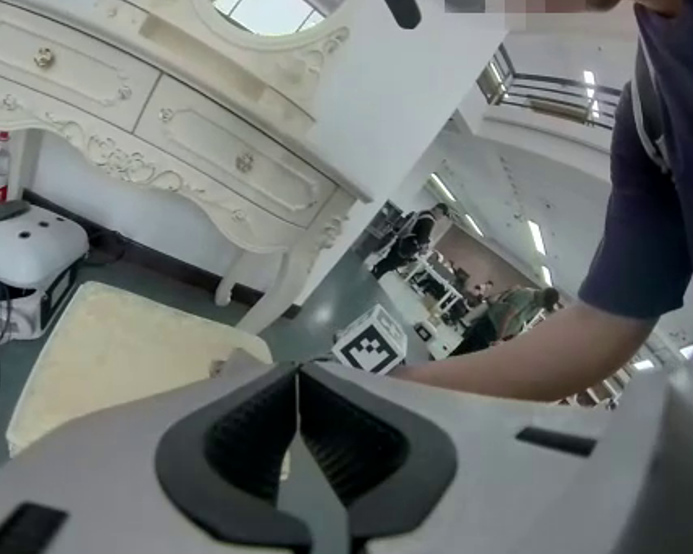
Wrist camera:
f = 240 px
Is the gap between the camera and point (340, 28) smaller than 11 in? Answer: no
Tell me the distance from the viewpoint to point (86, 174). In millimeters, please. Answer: The camera is 539 mm from point (86, 174).
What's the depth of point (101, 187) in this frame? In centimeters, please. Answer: Depth: 59 cm.
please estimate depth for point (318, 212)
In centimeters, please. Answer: Approximately 53 cm.
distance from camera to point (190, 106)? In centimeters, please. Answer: Around 30 cm.
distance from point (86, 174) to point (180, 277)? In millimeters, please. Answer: Approximately 586 mm.
